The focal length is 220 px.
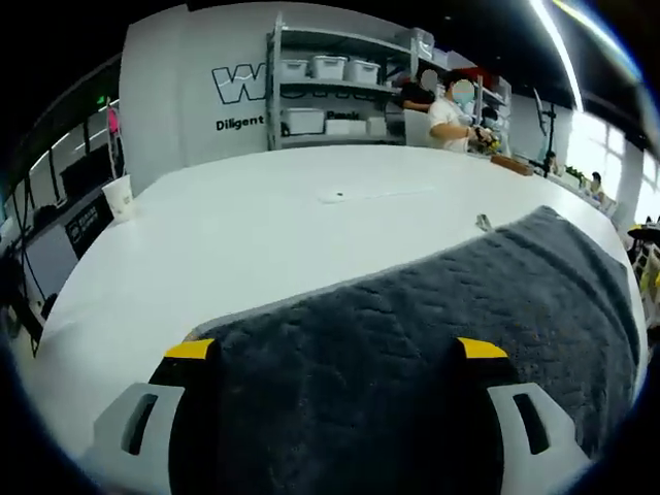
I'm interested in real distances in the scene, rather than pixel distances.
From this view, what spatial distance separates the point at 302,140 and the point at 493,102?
3835mm

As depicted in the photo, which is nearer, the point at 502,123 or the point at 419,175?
the point at 419,175

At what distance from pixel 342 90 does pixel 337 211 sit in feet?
8.737

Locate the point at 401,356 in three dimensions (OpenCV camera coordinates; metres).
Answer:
(0.032, 0.052, 0.091)

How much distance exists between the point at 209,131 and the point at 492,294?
8.356ft

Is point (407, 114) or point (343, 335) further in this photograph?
point (407, 114)

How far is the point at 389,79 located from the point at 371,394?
3.291 meters

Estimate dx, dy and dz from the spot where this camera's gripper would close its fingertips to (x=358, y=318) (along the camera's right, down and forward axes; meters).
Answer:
(0.017, -0.006, 0.006)

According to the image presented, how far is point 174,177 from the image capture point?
0.538 m

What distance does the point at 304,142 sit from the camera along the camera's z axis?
2.162 metres

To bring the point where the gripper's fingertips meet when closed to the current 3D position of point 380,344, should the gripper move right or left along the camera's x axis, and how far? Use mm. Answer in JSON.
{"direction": "right", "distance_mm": 28}

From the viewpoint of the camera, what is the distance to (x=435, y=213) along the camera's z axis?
0.276m

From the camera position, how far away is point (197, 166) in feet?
2.118

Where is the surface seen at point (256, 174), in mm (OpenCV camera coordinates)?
(-175, -162, 449)

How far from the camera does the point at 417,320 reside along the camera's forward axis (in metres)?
0.127

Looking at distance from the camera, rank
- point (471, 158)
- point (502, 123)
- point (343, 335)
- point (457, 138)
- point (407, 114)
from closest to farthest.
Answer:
point (343, 335)
point (471, 158)
point (457, 138)
point (407, 114)
point (502, 123)

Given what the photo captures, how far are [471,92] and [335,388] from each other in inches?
70.52

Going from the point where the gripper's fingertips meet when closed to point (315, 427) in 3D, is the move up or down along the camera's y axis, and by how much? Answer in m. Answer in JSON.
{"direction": "down", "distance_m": 0.019}

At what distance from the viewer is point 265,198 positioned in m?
0.321

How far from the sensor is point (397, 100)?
7.368ft

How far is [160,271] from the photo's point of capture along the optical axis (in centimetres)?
16.9

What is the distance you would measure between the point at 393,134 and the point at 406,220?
2.514 m

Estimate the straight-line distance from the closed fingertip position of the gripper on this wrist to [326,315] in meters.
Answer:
0.012

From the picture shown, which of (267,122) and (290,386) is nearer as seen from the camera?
(290,386)

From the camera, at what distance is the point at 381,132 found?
2298 millimetres

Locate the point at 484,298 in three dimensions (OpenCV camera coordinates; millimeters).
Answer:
(117, 40, 138)

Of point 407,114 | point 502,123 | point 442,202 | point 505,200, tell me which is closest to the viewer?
point 442,202
